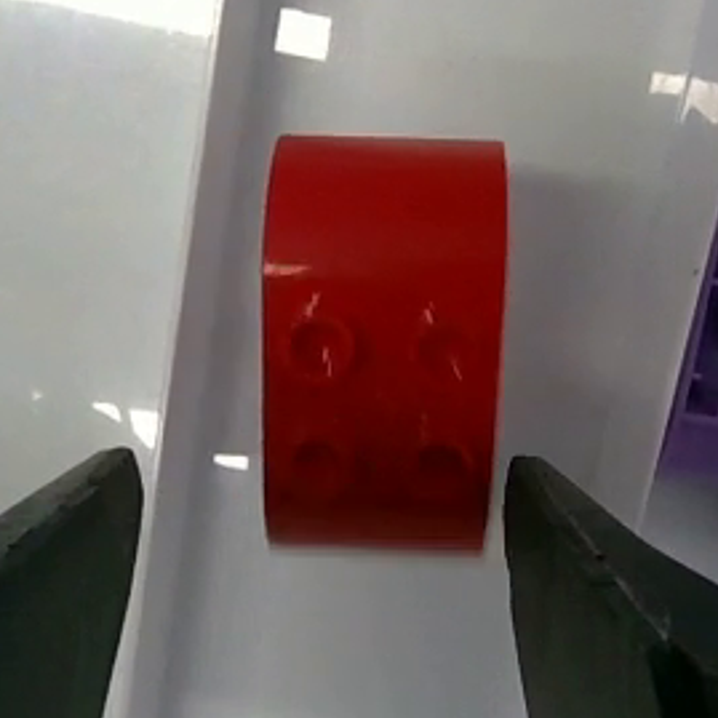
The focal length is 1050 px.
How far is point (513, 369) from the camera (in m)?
0.198
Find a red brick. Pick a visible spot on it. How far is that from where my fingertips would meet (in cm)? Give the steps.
Where the fingertips would meet: pixel (318, 480), depth ≈ 14.9 cm
Red brick: pixel (385, 342), depth ≈ 14.1 cm
Ahead = object depth - fingertip depth = 14.1 - 14.9 = -0.8 cm
Right of the fingertips ≈ 0.9 cm
Down from the fingertips ≈ -1.9 cm
Straight-line distance = sqrt(ahead^2 + right^2 + down^2) = sqrt((-0.8)^2 + 0.9^2 + (-1.9)^2) = 2.2 cm
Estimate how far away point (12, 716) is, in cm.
9.8
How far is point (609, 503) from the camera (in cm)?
19.6
